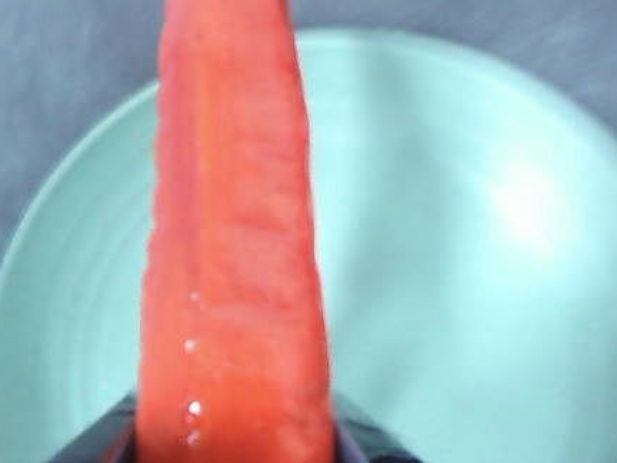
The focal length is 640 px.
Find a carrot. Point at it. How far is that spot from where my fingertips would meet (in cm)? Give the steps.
Where the fingertips would meet: at (233, 408), depth ≈ 13.4 cm
Carrot: at (233, 457), depth ≈ 9.8 cm
Ahead = object depth - fingertip depth = 9.8 - 13.4 = -3.6 cm
Right of the fingertips ≈ 0.0 cm
Down from the fingertips ≈ 0.1 cm
Distance = √(ahead² + right² + down²) = √((-3.6)² + 0.0² + 0.1²) = 3.6 cm
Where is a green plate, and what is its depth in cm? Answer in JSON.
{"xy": [500, 243], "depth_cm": 20.0}
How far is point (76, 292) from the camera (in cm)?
22.7
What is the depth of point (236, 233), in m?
0.110
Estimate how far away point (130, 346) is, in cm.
21.6
